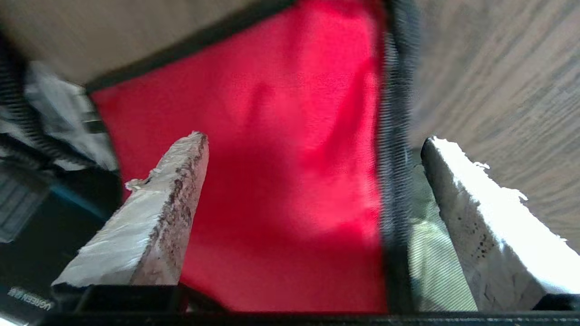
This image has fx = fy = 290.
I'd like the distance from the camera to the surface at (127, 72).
220 millimetres.
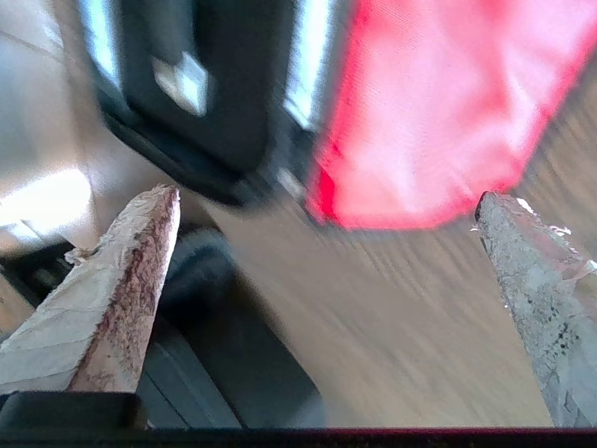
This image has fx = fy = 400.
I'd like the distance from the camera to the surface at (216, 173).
301 millimetres.
